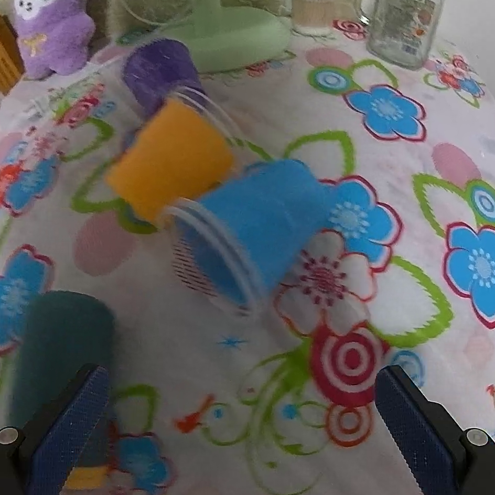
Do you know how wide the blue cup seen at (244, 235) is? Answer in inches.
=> 2.2 in.
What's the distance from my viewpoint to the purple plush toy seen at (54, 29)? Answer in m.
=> 0.287 m.
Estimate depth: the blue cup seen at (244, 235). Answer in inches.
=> 5.8 in.
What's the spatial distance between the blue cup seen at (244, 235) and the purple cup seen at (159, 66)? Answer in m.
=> 0.194 m.
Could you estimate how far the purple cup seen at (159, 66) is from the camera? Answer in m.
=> 0.230 m.
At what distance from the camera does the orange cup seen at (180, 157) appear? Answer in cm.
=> 18.7 cm.
